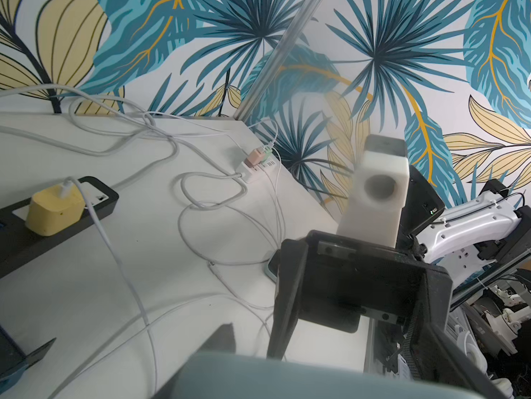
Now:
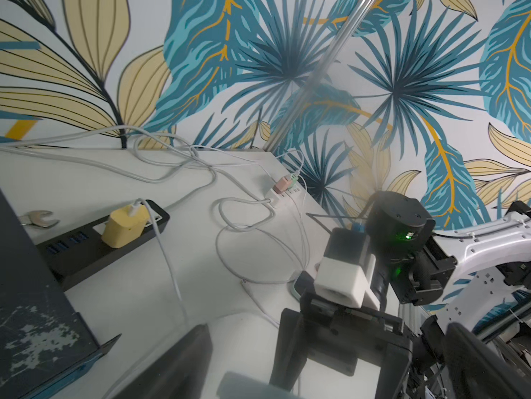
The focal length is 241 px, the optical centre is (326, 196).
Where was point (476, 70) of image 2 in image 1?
[460, 37]
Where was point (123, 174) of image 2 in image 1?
[56, 146]
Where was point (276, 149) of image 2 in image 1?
[248, 118]
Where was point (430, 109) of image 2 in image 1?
[411, 79]
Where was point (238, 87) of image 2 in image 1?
[199, 44]
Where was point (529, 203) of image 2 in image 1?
[501, 178]
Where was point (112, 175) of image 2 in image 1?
[41, 146]
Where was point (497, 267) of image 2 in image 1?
[472, 244]
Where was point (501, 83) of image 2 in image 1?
[485, 53]
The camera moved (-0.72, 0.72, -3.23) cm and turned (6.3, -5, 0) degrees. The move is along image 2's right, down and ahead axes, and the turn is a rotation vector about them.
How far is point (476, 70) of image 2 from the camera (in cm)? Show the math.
In image 1: (460, 37)
Lens distortion: small, but non-square pixels can throw off triangulation
Depth ≈ 73.4 cm
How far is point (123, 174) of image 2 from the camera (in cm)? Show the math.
In image 1: (56, 146)
Lens distortion: small
With the camera's turn undone = (56, 146) rotated by (-6.3, 5, 0) degrees = (103, 176)
Shift in x = 103 − 123 = -20 px
Pixels from centre = 103 − 326 = -223 px
Depth = (focal length × move right − pixels from centre × move ahead) ÷ shift = (241 × (-0.72) − (-223) × (-3.23)) ÷ (-20) = (-173.52 − 720.29) ÷ (-20) = -893.81 ÷ (-20) = 44.7 cm
